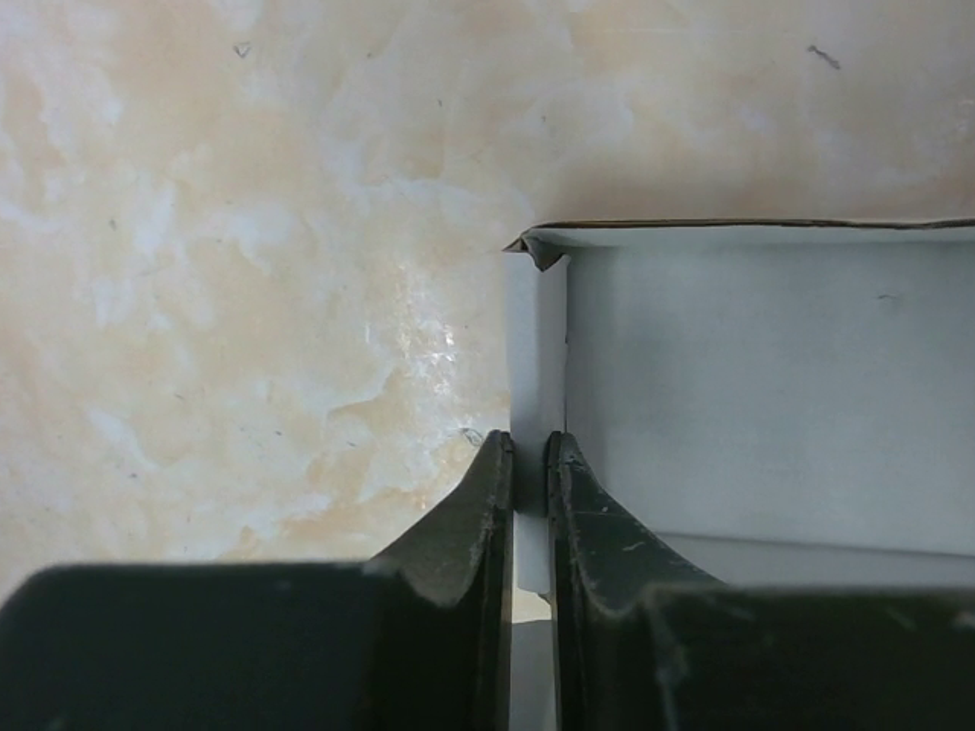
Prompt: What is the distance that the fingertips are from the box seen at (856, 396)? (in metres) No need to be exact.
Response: My estimate: 0.07 metres.

